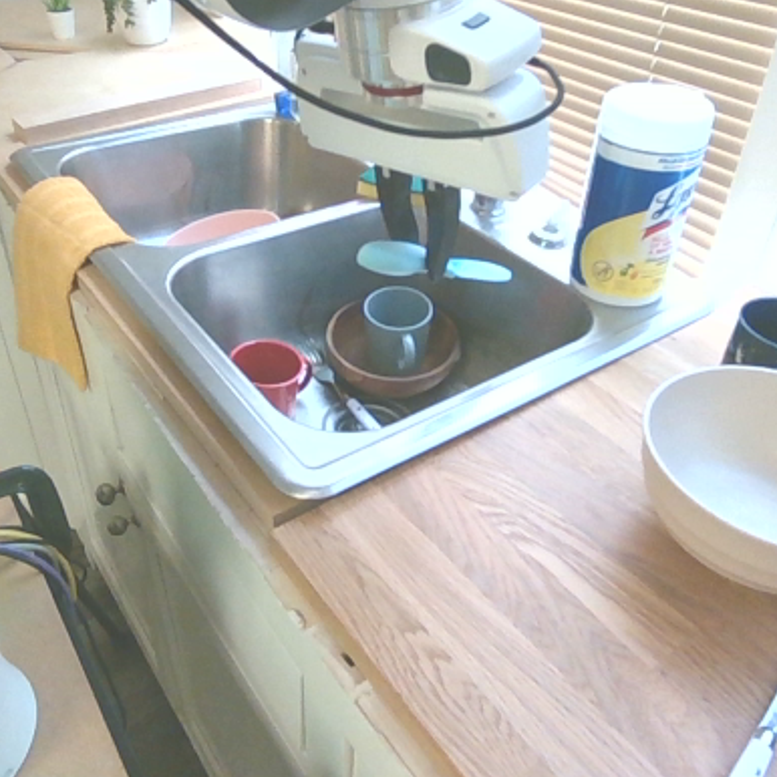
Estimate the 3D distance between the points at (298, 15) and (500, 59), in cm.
12.3
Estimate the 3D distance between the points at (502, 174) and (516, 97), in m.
0.05
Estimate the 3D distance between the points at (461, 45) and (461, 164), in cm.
8.5
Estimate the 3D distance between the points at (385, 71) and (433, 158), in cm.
7.2
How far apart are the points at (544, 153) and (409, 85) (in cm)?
9.7
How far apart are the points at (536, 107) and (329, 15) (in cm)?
14.5
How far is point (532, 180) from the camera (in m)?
0.51
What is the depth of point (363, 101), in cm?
56.1
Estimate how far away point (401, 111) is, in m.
0.54
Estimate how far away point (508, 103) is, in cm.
47.2
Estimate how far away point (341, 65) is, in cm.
55.2
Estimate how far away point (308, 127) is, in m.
0.61
